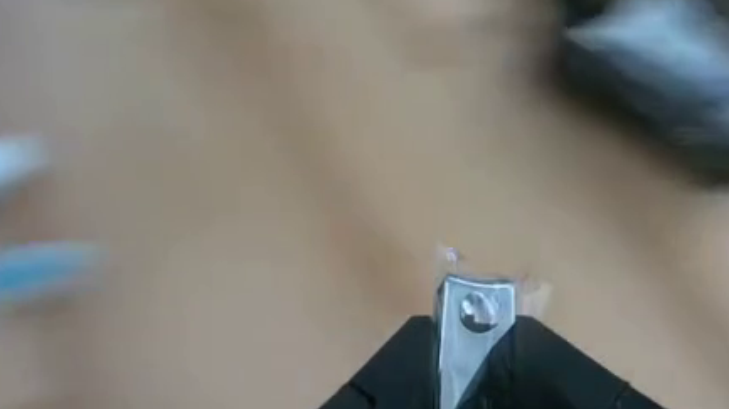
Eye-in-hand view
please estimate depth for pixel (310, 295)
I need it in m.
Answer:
Roughly 0.233 metres.
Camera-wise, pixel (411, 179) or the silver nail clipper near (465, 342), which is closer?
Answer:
Closer: the silver nail clipper near (465, 342)
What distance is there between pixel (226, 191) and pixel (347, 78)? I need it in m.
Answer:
Roughly 0.086 metres.
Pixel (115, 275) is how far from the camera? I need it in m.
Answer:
I'd say 0.232 metres.
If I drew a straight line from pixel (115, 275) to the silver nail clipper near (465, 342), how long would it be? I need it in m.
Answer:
I get 0.182 metres.
